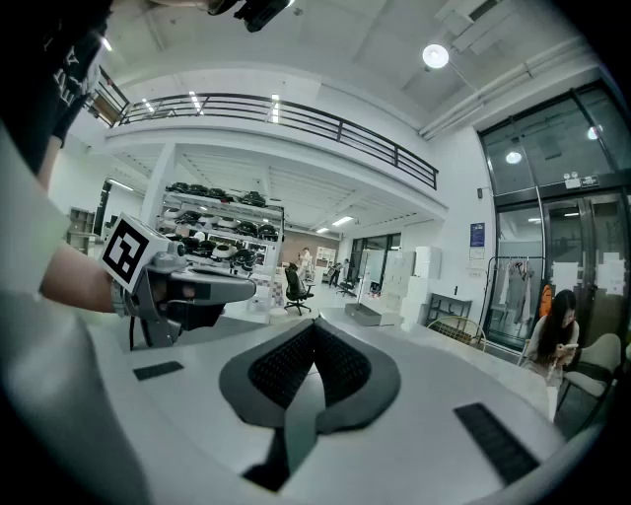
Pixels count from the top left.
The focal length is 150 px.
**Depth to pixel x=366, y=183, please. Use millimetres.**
2221 millimetres

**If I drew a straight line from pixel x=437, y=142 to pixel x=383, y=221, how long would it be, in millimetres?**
2848 millimetres

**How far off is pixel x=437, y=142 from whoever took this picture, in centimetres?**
281.5 centimetres

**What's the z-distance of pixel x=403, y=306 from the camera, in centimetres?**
291.3 centimetres

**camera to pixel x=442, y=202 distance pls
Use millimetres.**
2527 millimetres

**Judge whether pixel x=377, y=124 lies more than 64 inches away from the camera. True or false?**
true

